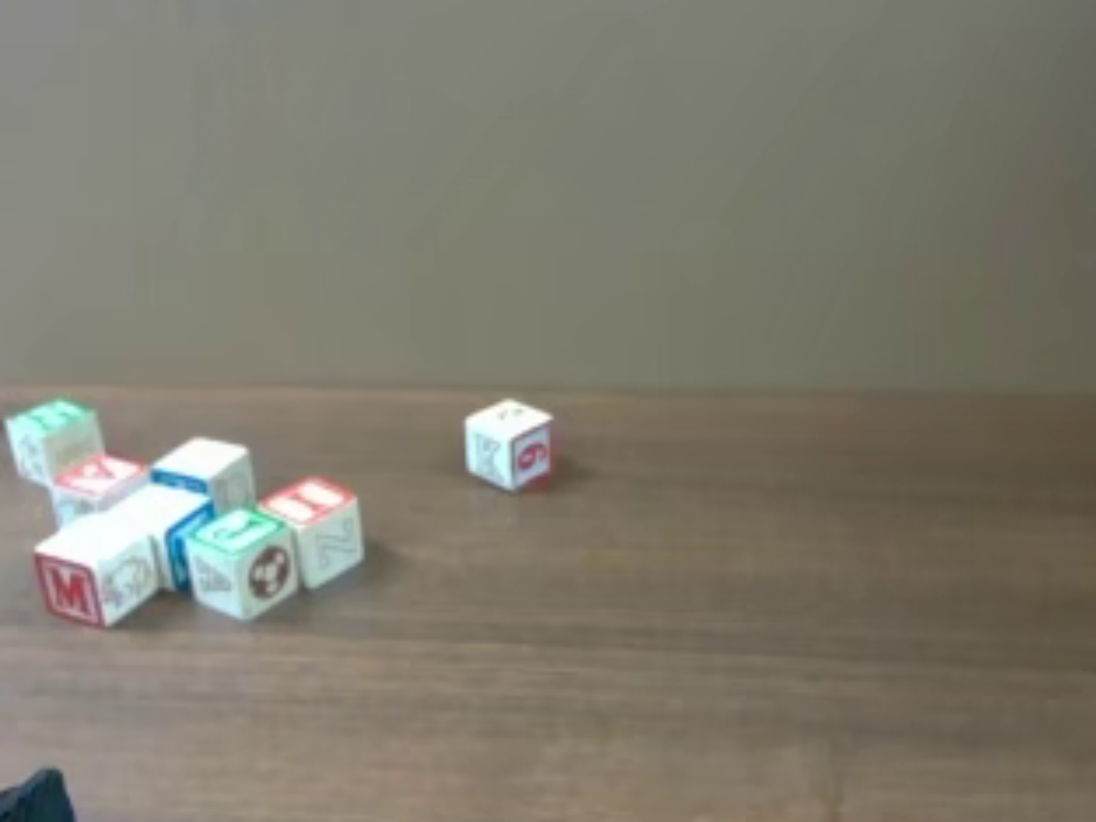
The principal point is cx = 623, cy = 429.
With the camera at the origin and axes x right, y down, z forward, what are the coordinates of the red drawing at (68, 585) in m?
(-0.210, 0.059, 0.428)
